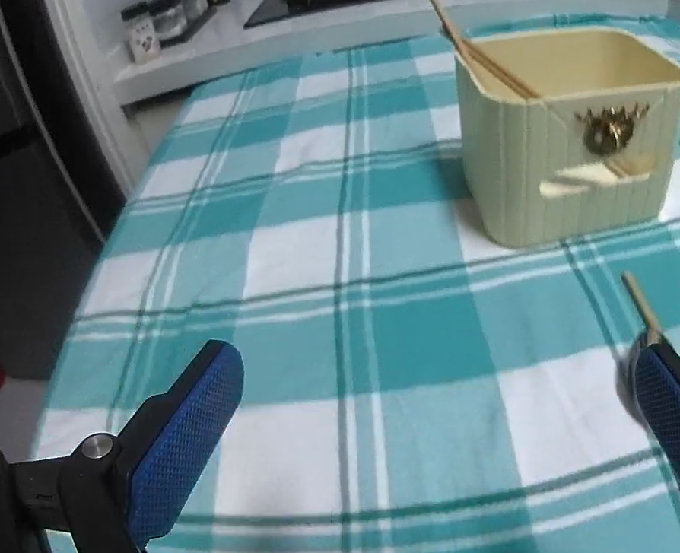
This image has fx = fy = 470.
Camera distance of the cream bin near x=574, y=134? Round it. About 0.26 m.
How far does the spot at x=163, y=519 sit from the spot at x=388, y=20? Round it. About 0.74 m.
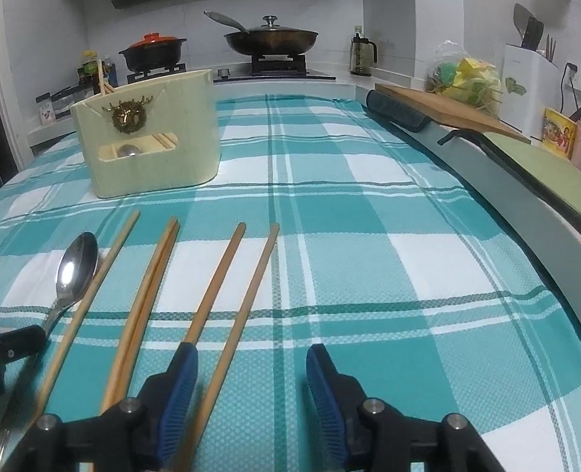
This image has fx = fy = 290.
Camera distance of the holder near x=151, y=133? Round it. About 0.27 m.
How far does the pan near x=270, y=39 sit from the pot near x=154, y=53? Round it. About 0.39 m.
